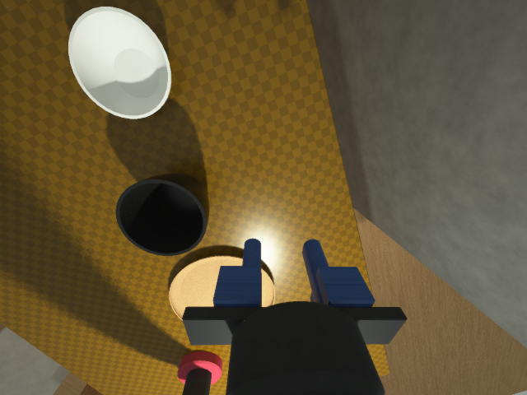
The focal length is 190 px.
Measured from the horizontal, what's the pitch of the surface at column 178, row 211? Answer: 0 degrees
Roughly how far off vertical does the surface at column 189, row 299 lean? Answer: 90 degrees
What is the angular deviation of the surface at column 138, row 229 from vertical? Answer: 5 degrees
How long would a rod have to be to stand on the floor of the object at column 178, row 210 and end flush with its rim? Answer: 65 mm
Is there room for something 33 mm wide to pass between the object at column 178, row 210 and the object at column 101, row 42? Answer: Yes
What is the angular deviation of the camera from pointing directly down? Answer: 22 degrees
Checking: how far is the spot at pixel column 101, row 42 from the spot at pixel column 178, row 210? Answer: 195 mm
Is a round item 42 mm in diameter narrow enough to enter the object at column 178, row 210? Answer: Yes
